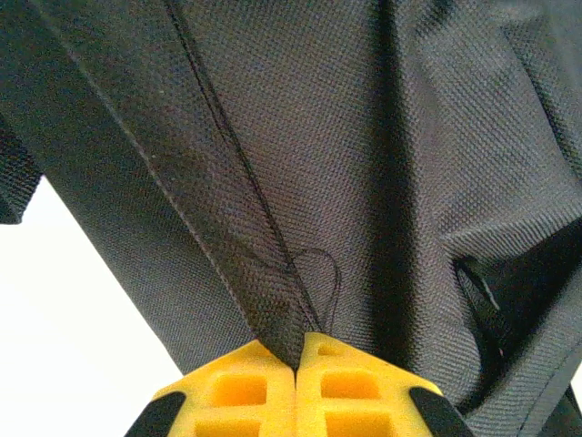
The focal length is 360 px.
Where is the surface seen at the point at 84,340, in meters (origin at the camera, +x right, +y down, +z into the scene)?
(-0.100, 0.059, 0.170)

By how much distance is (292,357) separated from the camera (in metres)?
0.074

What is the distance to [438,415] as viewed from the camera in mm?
56

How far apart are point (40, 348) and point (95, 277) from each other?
3.8cm

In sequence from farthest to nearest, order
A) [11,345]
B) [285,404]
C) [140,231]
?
1. [11,345]
2. [140,231]
3. [285,404]

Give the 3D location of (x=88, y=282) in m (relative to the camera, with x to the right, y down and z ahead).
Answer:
(-0.095, 0.030, 0.166)

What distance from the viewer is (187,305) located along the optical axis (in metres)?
0.117

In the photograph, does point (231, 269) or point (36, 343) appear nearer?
point (231, 269)

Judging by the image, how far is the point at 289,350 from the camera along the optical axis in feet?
0.252

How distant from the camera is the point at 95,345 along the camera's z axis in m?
0.174

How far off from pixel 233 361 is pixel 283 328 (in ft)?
0.041

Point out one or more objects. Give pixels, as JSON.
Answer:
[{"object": "woven black cloth", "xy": [364, 164]}]

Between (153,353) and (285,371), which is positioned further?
(153,353)

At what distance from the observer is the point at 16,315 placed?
15.2 centimetres

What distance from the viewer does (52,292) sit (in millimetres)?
158

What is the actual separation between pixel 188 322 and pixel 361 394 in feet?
0.222

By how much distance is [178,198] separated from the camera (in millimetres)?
73
